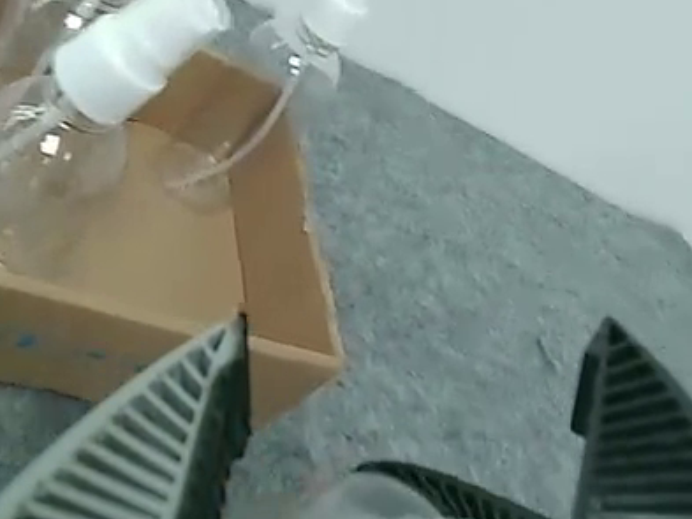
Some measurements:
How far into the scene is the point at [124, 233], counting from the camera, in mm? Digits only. 332
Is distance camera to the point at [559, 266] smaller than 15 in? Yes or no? no
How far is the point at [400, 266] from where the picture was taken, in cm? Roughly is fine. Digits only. 45
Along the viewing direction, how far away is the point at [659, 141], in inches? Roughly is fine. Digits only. 26
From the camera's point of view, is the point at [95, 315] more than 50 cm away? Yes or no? no
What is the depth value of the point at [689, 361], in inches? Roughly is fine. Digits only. 25
